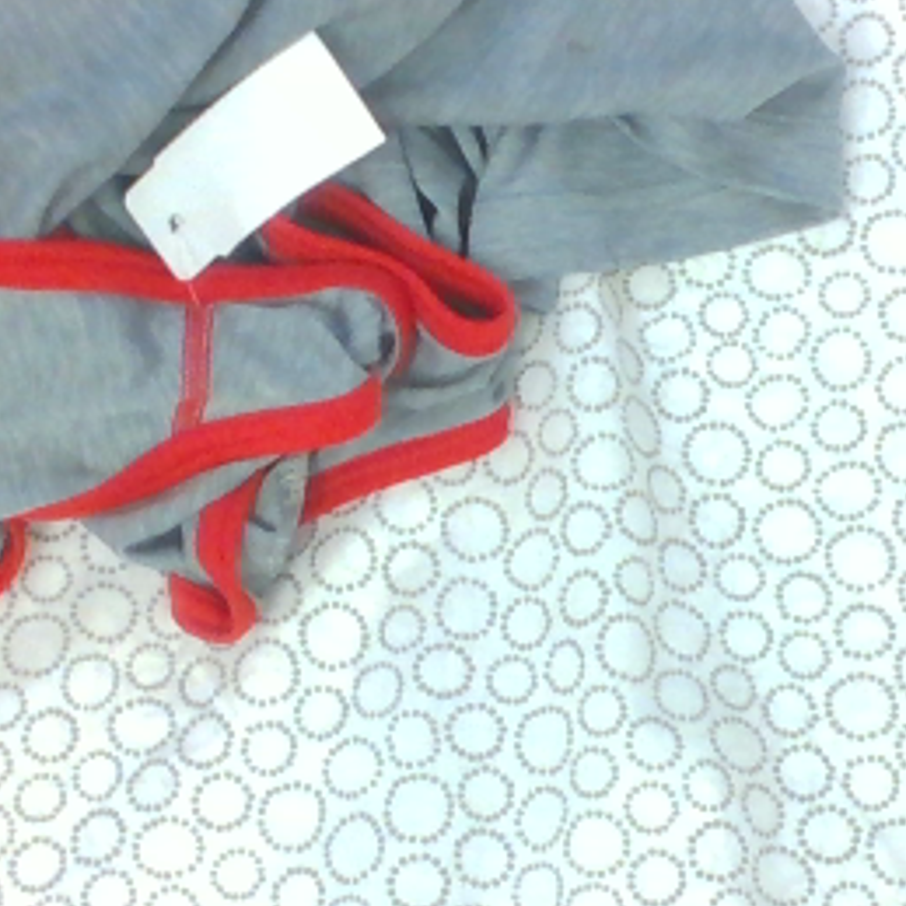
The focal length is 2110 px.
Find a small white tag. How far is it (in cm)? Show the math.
Pixel: (246, 155)
Endpoints: (142, 233), (349, 84)
Size in pixels = sqrt((349 - 142)**2 + (233 - 84)**2) = 255 px
Physical size ~ 4.8 cm
Distance from the camera = focal length * physical size / size in pixels = 2110 * 4.8 / 255 = 39.7 cm
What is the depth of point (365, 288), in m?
0.401
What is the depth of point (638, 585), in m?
0.434
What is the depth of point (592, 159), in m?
0.421
